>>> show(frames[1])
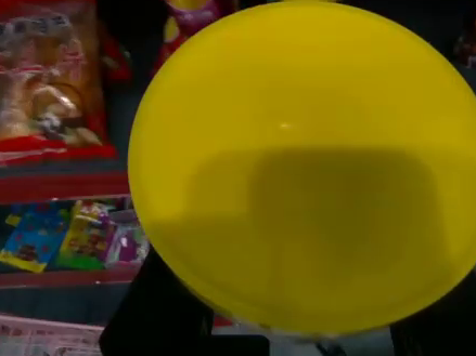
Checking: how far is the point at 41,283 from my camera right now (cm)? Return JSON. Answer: {"answer_cm": 84.0}
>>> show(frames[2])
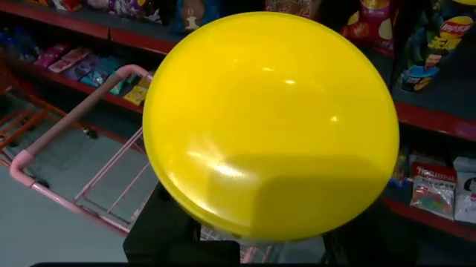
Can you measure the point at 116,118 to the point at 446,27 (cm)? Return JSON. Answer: {"answer_cm": 168.9}
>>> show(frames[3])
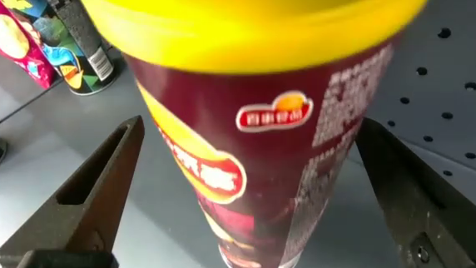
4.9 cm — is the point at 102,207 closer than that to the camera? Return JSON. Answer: {"answer": false}
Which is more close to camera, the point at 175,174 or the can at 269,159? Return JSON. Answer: {"answer": "can at 269,159"}
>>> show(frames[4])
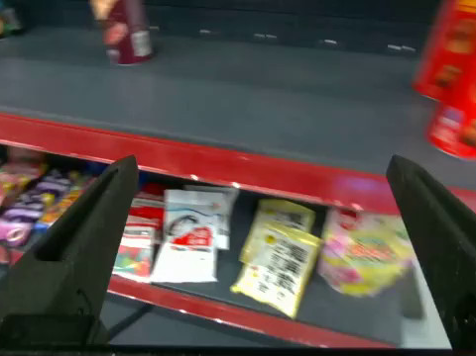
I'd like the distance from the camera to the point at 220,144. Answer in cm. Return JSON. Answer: {"answer_cm": 36.2}
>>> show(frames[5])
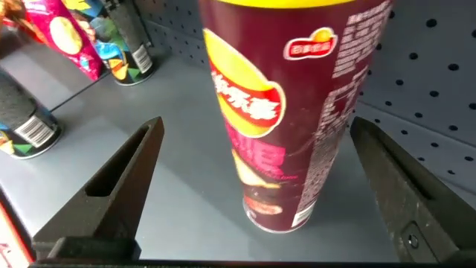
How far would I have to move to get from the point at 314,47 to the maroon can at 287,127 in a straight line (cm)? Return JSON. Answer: {"answer_cm": 3.6}
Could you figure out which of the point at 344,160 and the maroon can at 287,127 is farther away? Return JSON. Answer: {"answer": "point at 344,160"}
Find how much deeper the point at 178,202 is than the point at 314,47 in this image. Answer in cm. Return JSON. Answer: {"answer_cm": 17.6}
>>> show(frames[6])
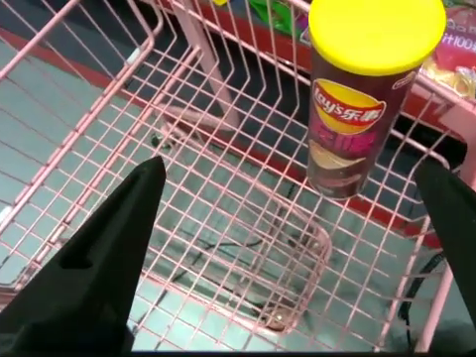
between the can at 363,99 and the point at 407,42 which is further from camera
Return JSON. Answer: {"answer": "can at 363,99"}
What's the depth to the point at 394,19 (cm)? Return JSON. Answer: {"answer_cm": 14.6}
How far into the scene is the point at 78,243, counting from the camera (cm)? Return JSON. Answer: {"answer_cm": 8.4}
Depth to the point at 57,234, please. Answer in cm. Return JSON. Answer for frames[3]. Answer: {"answer_cm": 6.6}
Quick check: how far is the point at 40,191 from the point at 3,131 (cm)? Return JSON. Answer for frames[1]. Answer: {"answer_cm": 9.0}
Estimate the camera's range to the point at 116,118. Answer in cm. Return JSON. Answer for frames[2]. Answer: {"answer_cm": 161.7}
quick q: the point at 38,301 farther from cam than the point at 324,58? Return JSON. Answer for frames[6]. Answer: {"answer": false}
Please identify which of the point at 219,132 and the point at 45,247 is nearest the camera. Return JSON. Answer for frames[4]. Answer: {"answer": "point at 45,247"}
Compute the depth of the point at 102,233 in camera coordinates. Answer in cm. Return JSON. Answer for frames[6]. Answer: {"answer_cm": 8.6}
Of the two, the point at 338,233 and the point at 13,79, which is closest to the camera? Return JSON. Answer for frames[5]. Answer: {"answer": "point at 338,233"}
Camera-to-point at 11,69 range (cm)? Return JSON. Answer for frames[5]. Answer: {"answer_cm": 43.5}
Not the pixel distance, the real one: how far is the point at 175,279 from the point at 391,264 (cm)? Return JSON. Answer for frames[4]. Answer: {"answer_cm": 42.6}
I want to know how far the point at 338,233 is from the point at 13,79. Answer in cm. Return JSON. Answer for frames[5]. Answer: {"answer_cm": 36.4}
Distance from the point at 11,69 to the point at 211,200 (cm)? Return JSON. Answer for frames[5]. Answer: {"answer_cm": 45.7}
